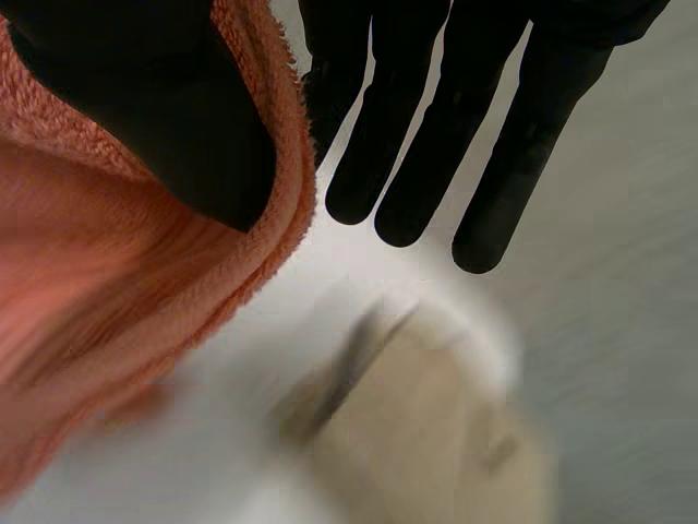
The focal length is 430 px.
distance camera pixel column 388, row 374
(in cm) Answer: Estimated at 30.4 centimetres.
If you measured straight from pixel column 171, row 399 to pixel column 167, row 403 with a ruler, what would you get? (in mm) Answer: Close to 4 millimetres.
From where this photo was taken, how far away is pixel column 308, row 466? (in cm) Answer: Roughly 27.9 centimetres.
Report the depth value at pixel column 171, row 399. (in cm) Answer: Close to 25.8 centimetres.
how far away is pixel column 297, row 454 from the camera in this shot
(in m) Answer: 0.282 metres, roughly.
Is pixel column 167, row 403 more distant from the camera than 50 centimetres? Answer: No.
